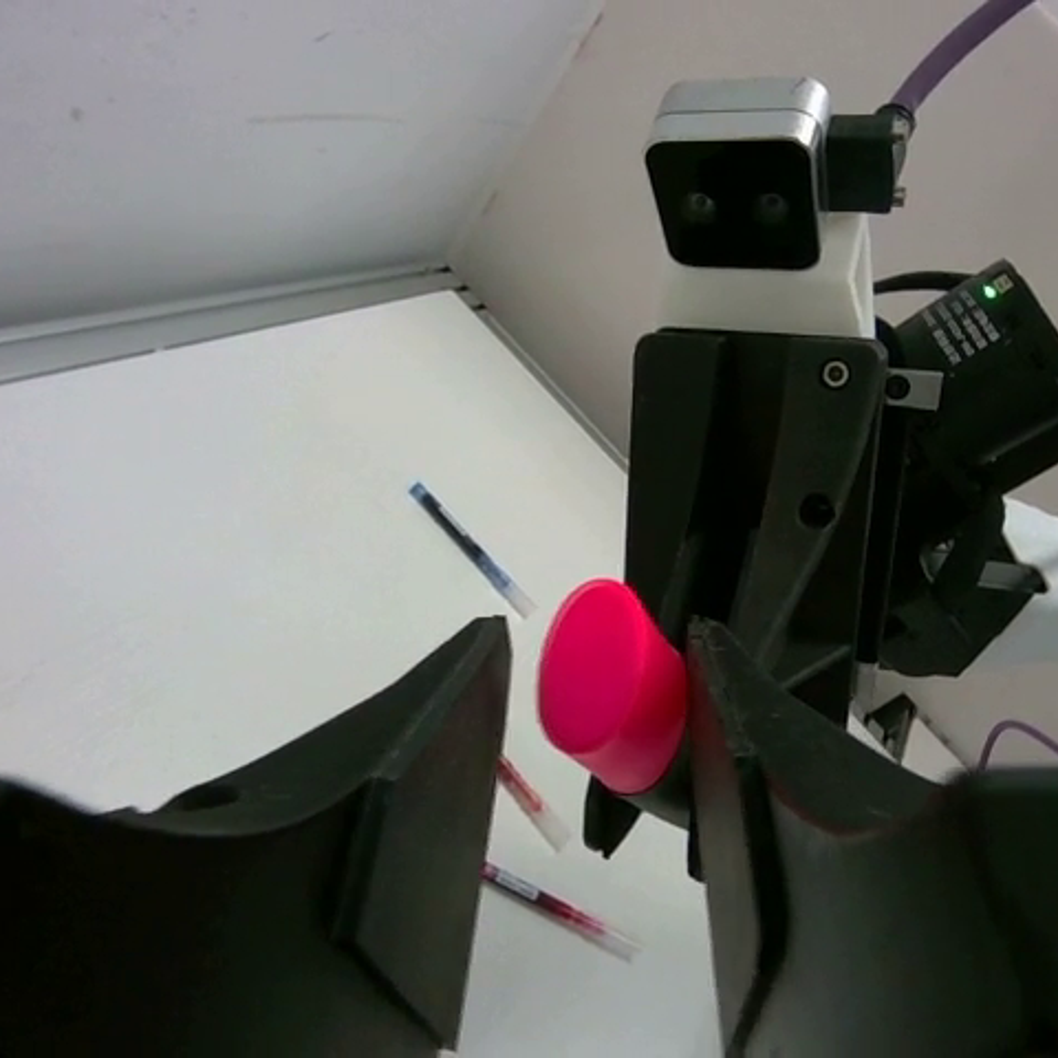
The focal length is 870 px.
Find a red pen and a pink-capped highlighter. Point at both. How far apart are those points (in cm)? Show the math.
Red pen: pixel (563, 913), depth ≈ 54.7 cm
Pink-capped highlighter: pixel (611, 688), depth ≈ 13.2 cm
Gap in the image plane ≈ 22.3 cm
Depth gap = 54.7 − 13.2 = 41.5 cm
Total distance = √(gap in the image plane² + depth gap²) = √(22.3² + 41.5²) = 47.1 cm
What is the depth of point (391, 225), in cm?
86.7
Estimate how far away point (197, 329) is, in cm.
67.8
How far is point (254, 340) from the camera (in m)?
0.700
